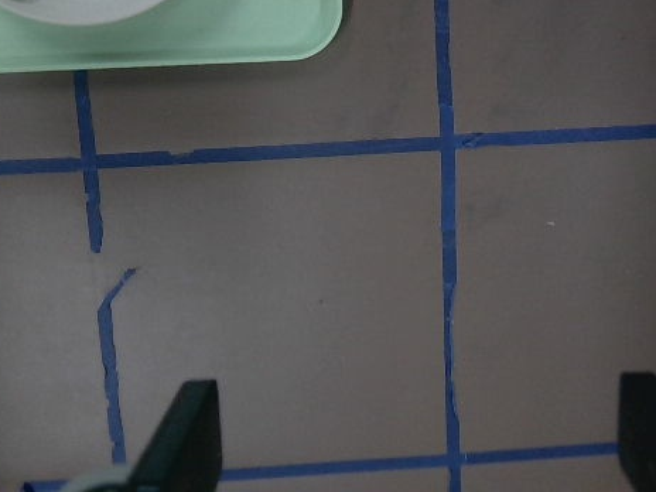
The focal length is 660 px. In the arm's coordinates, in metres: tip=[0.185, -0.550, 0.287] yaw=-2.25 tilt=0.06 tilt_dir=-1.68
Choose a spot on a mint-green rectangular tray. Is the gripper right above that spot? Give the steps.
Mint-green rectangular tray: pixel (239, 12)
Going straight down, the gripper lands at: (366, 207)
Gap right in the picture ≈ -0.081 m
Gap up in the picture ≈ 0.134 m
Picture right, in the arm's axes = (cos(yaw), sin(yaw)) = (cos(-2.25), sin(-2.25)) = (-0.628, -0.778)
Picture up, in the arm's axes = (-sin(yaw), cos(yaw)) = (0.778, -0.628)
Move = gap right × picture right + gap up × picture up = -0.081 × (-0.628, -0.778) + 0.134 × (0.778, -0.628) = (0.155, -0.021) m
New position = tip + move = (0.185, -0.550) + (0.155, -0.021) = (0.340, -0.571) m
Distance to move = √(0.155² + (-0.021)²) = 0.156 m
Lined up (within 0.02 m)? 0.156 ≥ 0.02, so no
